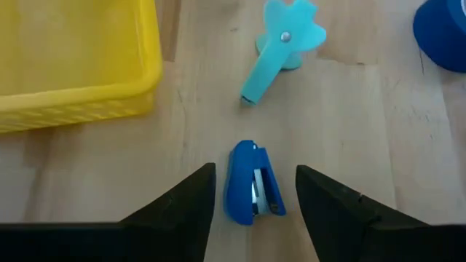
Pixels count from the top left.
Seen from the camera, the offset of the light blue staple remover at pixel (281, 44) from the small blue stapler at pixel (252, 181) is 1.4 centimeters right, 6.5 centimeters up and 0.0 centimeters forward.
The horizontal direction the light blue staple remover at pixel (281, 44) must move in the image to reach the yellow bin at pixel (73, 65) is left.
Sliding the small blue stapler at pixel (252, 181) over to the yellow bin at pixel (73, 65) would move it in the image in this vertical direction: up.
